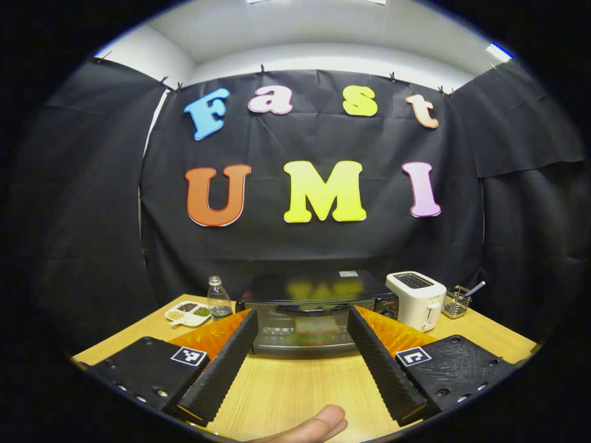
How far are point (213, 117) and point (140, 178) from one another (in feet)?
1.535

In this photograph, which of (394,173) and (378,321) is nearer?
(378,321)

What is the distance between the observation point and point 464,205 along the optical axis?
0.671 m

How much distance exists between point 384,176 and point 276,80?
2.522 ft

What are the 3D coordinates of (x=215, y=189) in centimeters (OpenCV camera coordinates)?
(-32.3, -14.7, 75.0)

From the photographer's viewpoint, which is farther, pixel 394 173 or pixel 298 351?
pixel 394 173

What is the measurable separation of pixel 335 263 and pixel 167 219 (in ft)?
2.383

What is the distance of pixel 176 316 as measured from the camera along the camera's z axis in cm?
46.1

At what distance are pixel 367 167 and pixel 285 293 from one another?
660 millimetres

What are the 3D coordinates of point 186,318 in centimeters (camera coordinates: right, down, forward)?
(-33.2, 32.6, 46.3)

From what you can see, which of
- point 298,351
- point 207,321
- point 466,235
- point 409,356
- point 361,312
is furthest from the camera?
point 466,235

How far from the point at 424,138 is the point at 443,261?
666 mm

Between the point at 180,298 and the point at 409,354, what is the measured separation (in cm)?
81.5

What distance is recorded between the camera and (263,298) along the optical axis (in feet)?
1.127

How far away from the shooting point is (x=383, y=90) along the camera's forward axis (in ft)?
2.461

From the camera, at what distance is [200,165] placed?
2.472ft

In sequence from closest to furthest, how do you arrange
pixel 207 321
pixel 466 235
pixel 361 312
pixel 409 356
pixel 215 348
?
pixel 409 356 < pixel 215 348 < pixel 361 312 < pixel 207 321 < pixel 466 235

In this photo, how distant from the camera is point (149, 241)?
2.322 feet

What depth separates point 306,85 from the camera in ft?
2.506

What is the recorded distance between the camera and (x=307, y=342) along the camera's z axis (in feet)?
1.115

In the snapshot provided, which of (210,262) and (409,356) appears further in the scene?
(210,262)

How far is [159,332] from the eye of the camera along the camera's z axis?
37.4 centimetres

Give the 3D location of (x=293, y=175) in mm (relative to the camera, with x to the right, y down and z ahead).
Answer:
(-5, -205, 762)
